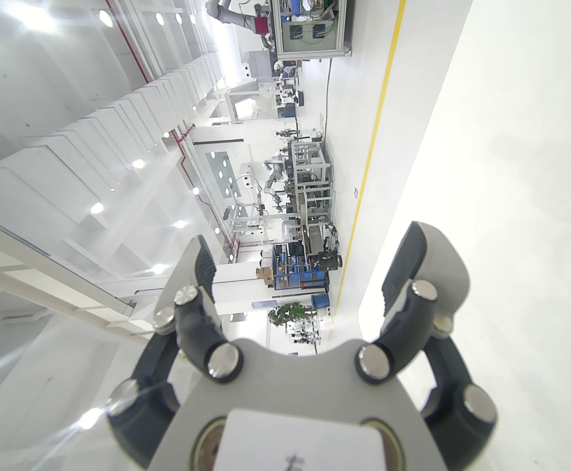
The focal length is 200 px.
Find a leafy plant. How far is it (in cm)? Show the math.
Pixel: (292, 311)
Edges: (269, 319), (304, 307)
Apparent size = sqrt((304 - 269)^2 + (319 - 307)^2) = 37 px
True size: about 113.6 cm
Depth = focal length * true size / apparent size = 200 * 113.6 / 37 = 614.1 cm
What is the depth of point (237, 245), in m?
6.501
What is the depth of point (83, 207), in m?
2.792
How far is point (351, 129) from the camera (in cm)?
280.2
